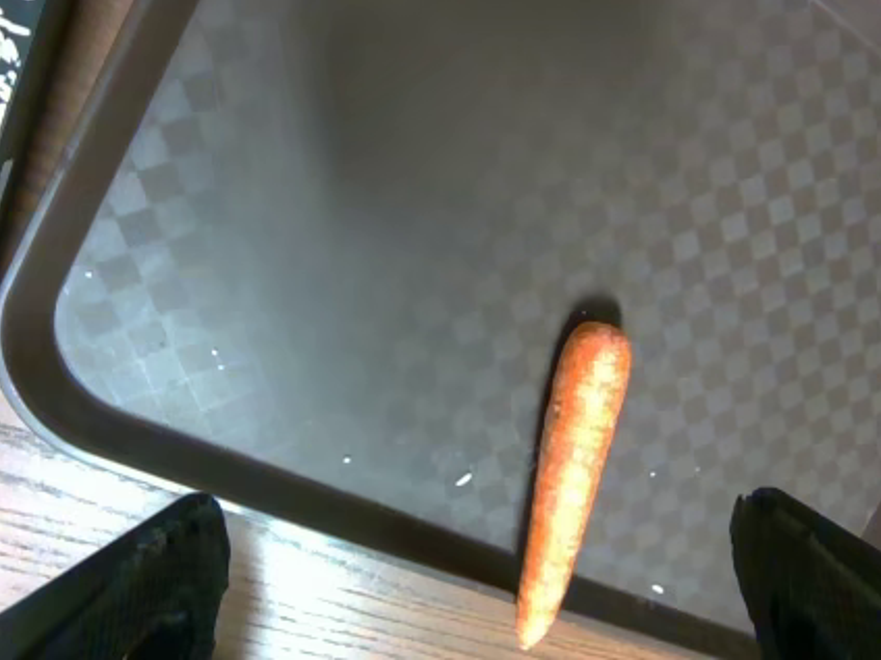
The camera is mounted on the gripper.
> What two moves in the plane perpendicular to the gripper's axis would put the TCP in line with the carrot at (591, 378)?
4.3 cm right, 7.7 cm down
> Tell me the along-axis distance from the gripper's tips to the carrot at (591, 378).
15.2 cm
